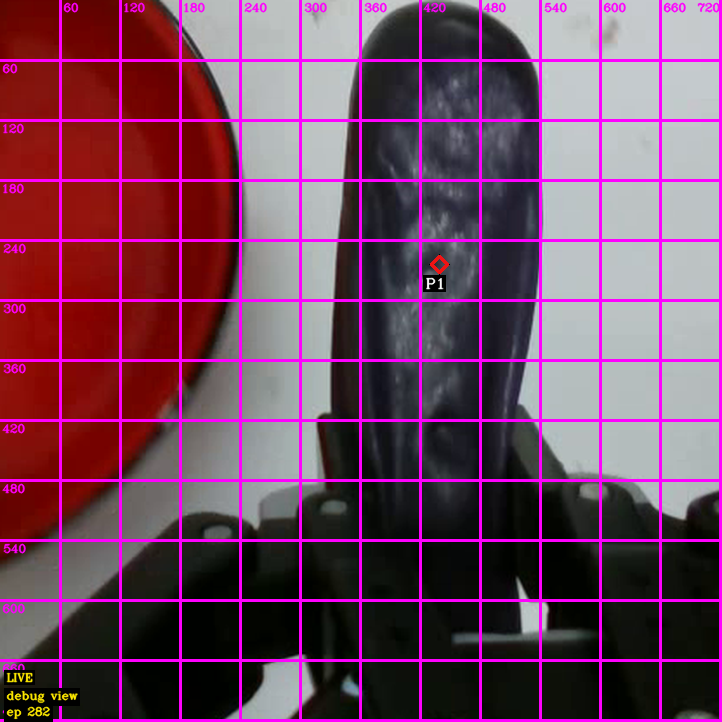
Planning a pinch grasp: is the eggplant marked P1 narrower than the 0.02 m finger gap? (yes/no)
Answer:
no
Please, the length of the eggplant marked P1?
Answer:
approx. 0.089 m
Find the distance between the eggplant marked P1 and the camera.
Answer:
approx. 0.170 m
